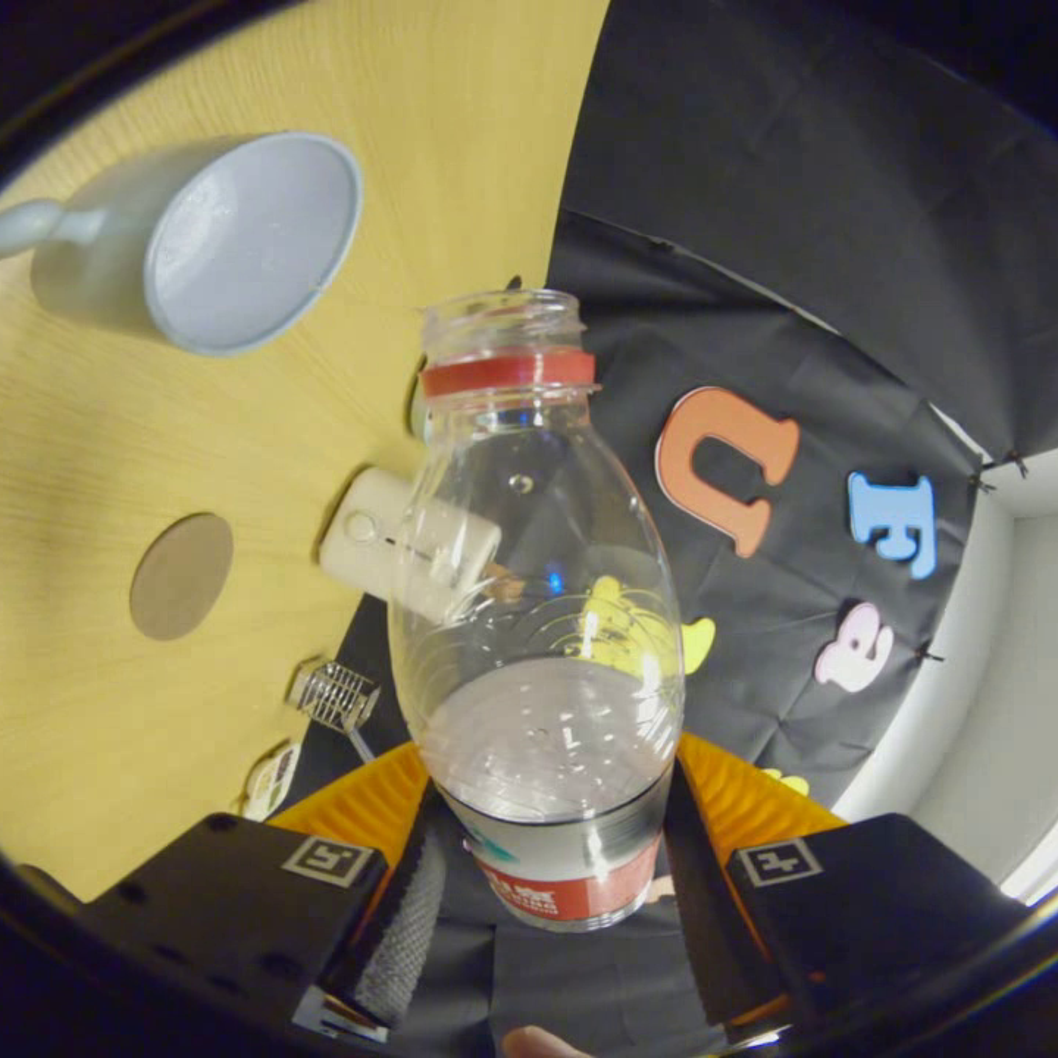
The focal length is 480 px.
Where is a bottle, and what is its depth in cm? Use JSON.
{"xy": [534, 614], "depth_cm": 8.2}
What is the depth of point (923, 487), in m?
1.02
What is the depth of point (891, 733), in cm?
117.6
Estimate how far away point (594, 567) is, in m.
0.08
